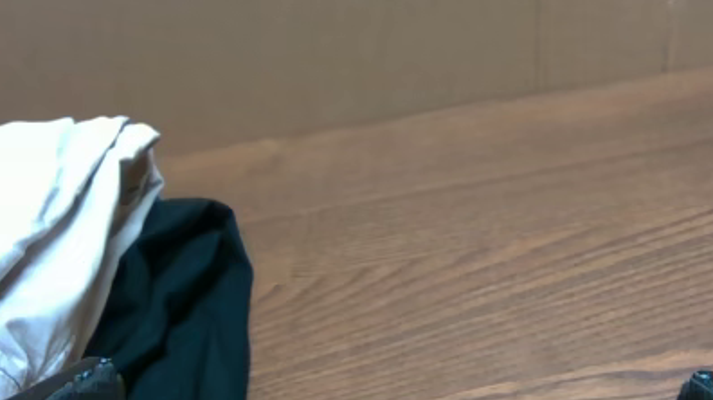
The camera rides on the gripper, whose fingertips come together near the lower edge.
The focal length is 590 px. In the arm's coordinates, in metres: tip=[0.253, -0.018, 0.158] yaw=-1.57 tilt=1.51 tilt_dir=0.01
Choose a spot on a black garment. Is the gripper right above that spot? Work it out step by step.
Black garment: at (171, 336)
Spot straight below the gripper: below the image
Error right in the image ≈ -0.149 m
Error up in the image ≈ 0.182 m
Image right, in the arm's axes = (cos(yaw), sin(yaw)) = (cos(-1.57), sin(-1.57)) = (0.001, -1.000)
Image up, in the arm's axes = (-sin(yaw), cos(yaw)) = (1.000, 0.001)
Move = error right · image right + error up · image up = -0.149 · (0.001, -1.000) + 0.182 · (1.000, 0.001) = (0.182, 0.149) m
Target = tip + move = (0.253, -0.018) + (0.182, 0.149) = (0.435, 0.131) m
Distance to move = √(0.182² + 0.149²) = 0.235 m
Lined up (within 0.02 m)? 0.235 ≥ 0.02, so no
